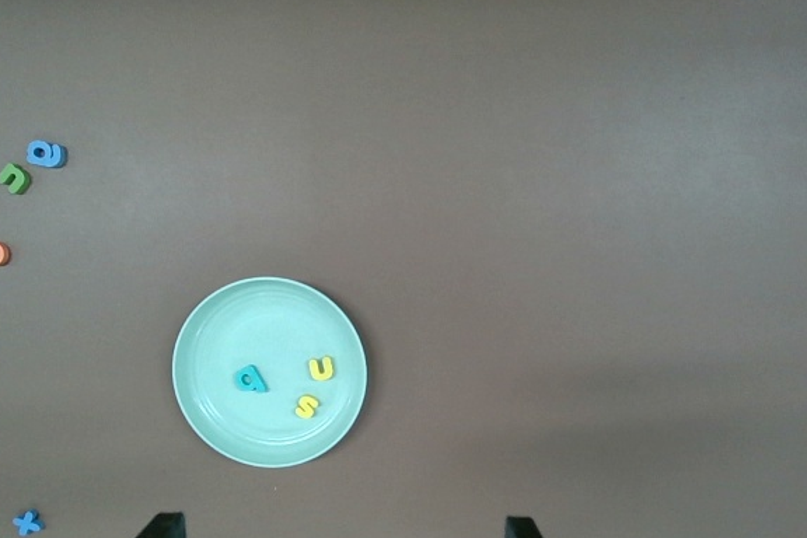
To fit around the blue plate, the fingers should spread 7.8 inches.
